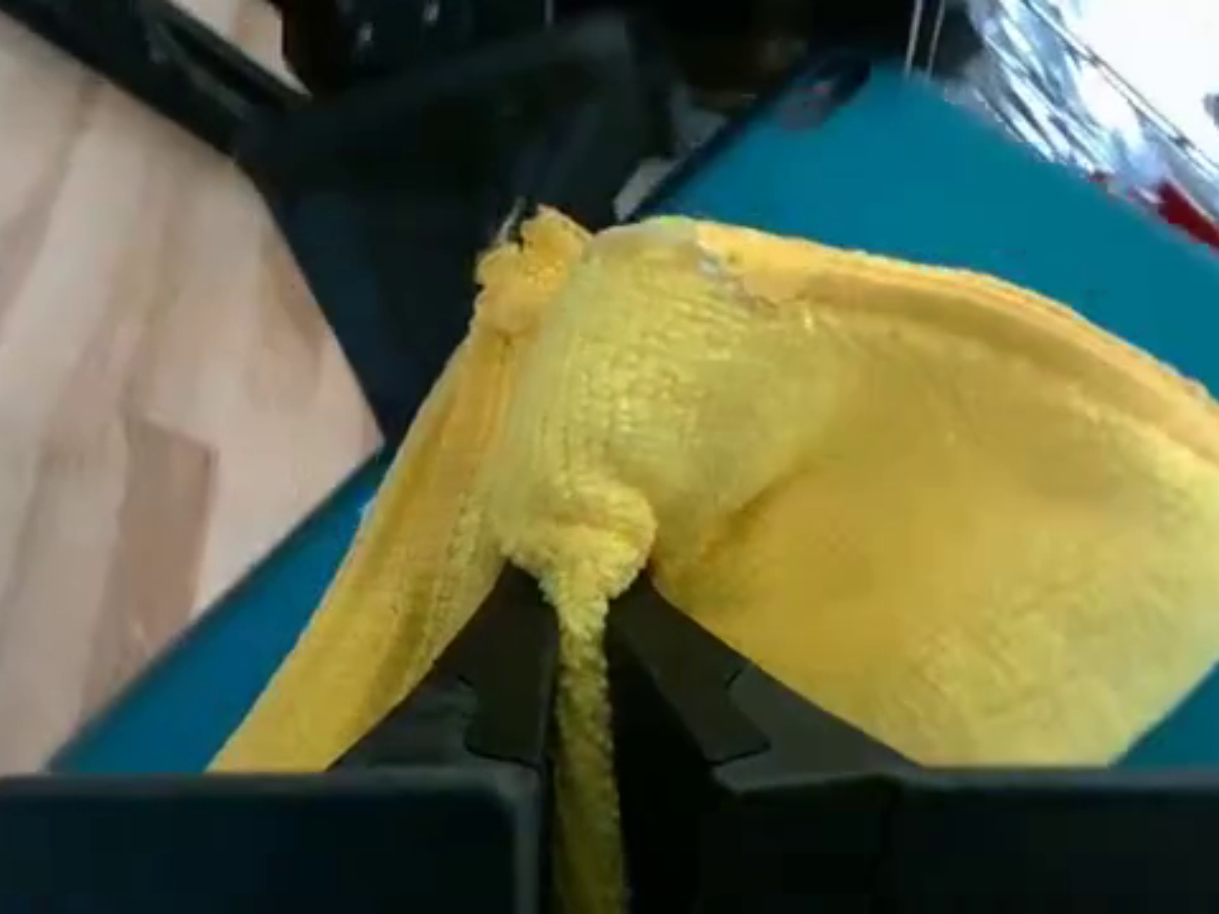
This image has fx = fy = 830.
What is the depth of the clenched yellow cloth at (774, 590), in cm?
9.3
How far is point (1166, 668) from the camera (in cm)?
8.9
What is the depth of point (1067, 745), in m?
0.09
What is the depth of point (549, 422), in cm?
9.1
